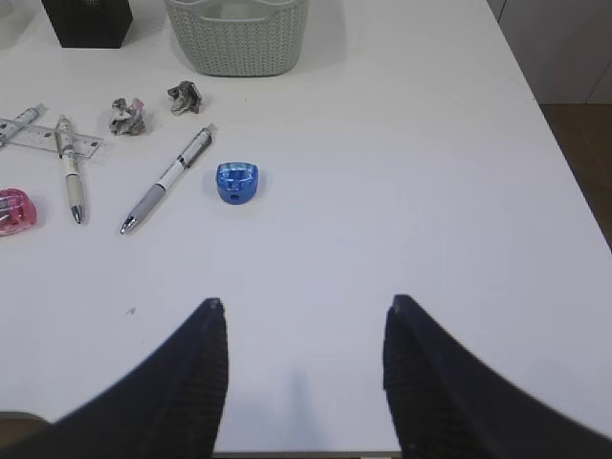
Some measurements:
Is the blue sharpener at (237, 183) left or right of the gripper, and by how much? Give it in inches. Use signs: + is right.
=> -2.1
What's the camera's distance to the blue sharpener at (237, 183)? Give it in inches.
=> 16.4
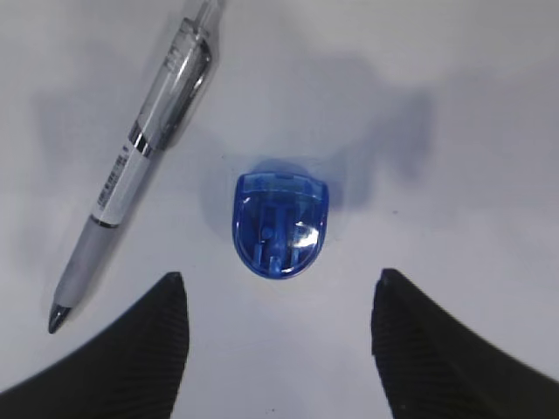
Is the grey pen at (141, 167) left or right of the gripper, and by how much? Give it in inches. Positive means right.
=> -2.0
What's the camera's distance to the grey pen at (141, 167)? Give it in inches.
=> 6.6
